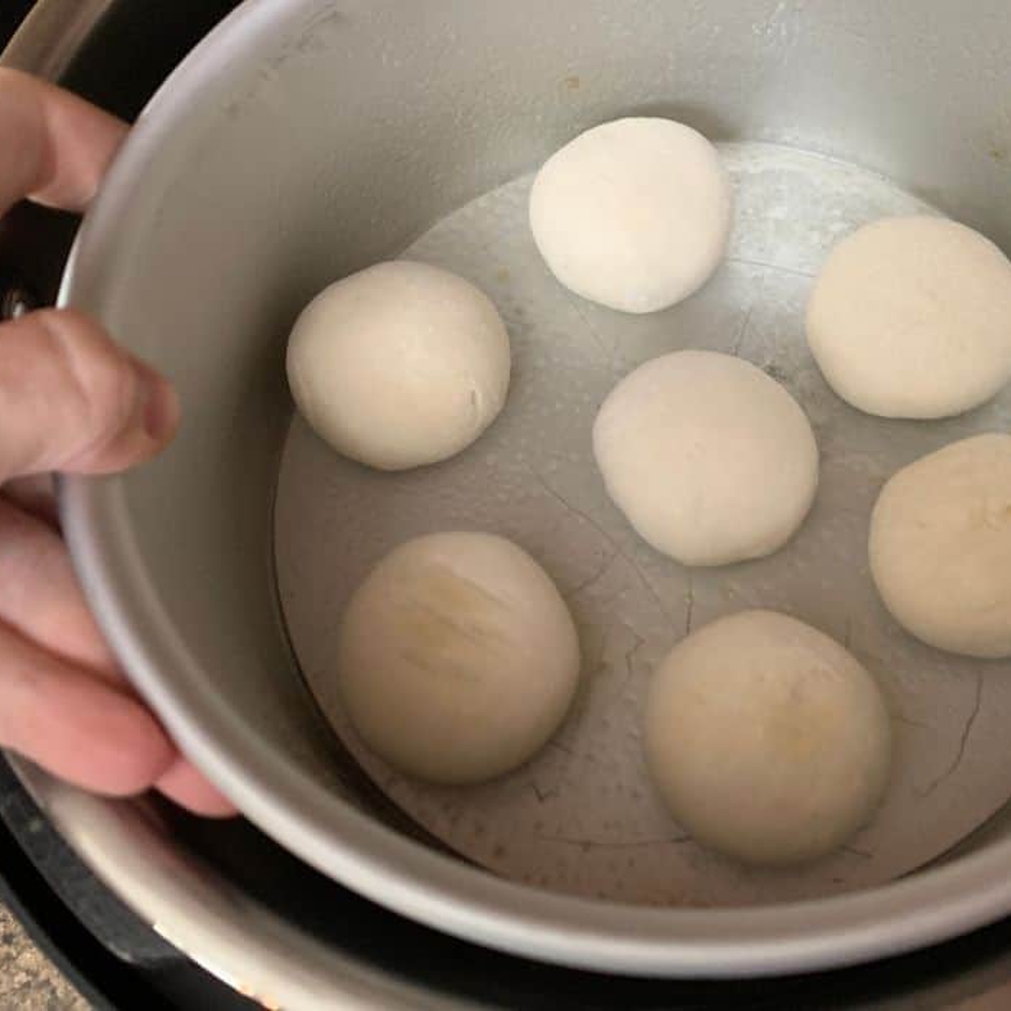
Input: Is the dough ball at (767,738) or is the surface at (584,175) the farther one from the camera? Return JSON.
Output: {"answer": "surface at (584,175)"}
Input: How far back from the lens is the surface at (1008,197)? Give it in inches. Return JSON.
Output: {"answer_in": 17.5}
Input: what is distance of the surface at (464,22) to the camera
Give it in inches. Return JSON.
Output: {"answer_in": 16.3}
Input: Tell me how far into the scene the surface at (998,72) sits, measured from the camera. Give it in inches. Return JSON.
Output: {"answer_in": 16.7}
